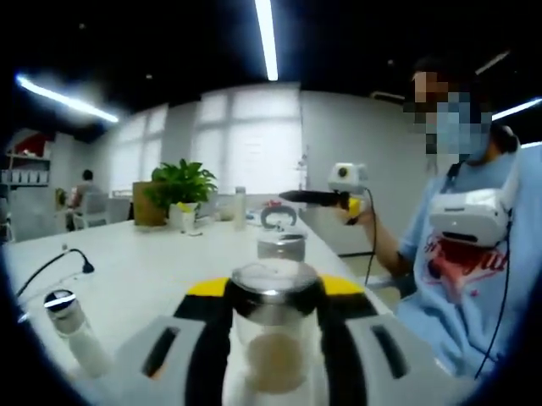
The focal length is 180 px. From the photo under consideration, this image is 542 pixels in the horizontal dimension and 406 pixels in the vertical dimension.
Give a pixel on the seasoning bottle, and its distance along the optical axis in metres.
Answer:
(273,334), 0.089 metres

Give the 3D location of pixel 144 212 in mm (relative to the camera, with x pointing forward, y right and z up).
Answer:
(811, -756, -69)

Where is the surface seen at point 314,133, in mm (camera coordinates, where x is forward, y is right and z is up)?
(2437, 573, 998)

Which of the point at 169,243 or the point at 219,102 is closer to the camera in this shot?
the point at 169,243

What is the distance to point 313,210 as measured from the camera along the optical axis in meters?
2.494

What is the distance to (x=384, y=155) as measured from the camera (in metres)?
2.354

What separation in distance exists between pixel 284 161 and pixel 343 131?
102.9 cm

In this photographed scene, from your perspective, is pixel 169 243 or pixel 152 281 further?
pixel 169 243

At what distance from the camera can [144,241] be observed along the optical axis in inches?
20.88

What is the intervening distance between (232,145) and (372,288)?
8.323 ft

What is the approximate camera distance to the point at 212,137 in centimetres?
251.3

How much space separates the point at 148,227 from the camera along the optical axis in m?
0.773

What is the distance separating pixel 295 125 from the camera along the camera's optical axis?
245.5cm

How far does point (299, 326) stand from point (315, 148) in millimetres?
2559

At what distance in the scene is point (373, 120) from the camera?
7.728ft

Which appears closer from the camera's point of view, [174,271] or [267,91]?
[174,271]

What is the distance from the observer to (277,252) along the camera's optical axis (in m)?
0.181

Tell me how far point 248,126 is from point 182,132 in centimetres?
117.0
